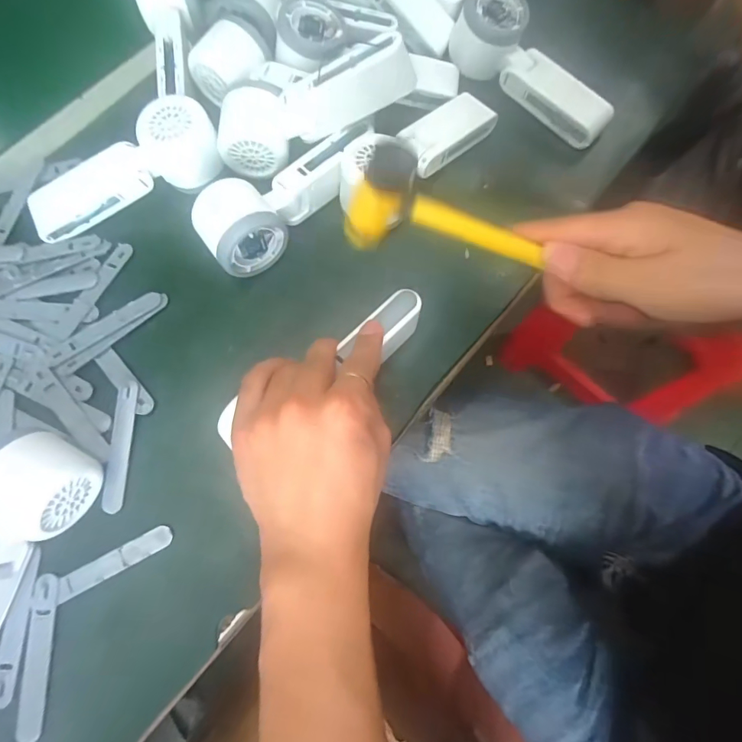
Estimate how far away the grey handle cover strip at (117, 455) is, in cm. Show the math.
Edges: (130, 380), (110, 514)
Physical size ≈ 9.9 cm
Size in the image = √((130 − 110)² + (514 − 380)²) = 135 px
Focal length ≈ 440 px
Distance from the camera = focal length × physical size / size in the image = 440 × 9.9 / 135 = 32.3 cm
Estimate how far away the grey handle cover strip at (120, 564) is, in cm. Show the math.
Edges: (59, 592), (172, 531)
Physical size ≈ 8.8 cm
Size in the image = √((172 − 59)² + (592 − 531)²) = 128 px
Distance from the camera = focal length × physical size / size in the image = 440 × 8.8 / 128 = 30.3 cm
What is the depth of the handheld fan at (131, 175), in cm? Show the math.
Edges: (27, 204), (215, 132)
Physical size ≈ 16.8 cm
Size in the image = √((215 − 27)² + (204 − 132)²) = 201 px
Distance from the camera = focal length × physical size / size in the image = 440 × 16.8 / 201 = 36.8 cm
